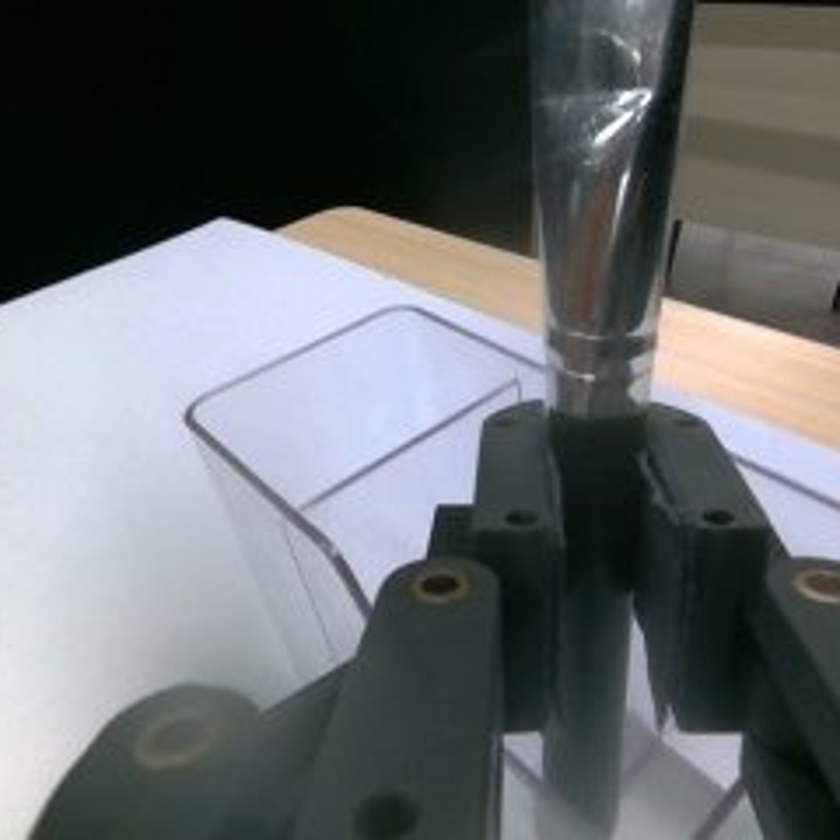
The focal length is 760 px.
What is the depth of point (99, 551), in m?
0.27
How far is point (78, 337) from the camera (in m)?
0.41
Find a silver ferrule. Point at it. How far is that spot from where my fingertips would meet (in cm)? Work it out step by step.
Where the fingertips would meet: pixel (583, 476), depth ≈ 11.2 cm
Silver ferrule: pixel (610, 43), depth ≈ 6.8 cm
Ahead = object depth - fingertip depth = 6.8 - 11.2 = -4.4 cm
Right of the fingertips ≈ -0.1 cm
Down from the fingertips ≈ -4.2 cm
Total distance = √(ahead² + right² + down²) = √((-4.4)² + (-0.1)² + (-4.2)²) = 6.1 cm
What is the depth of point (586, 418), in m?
0.08
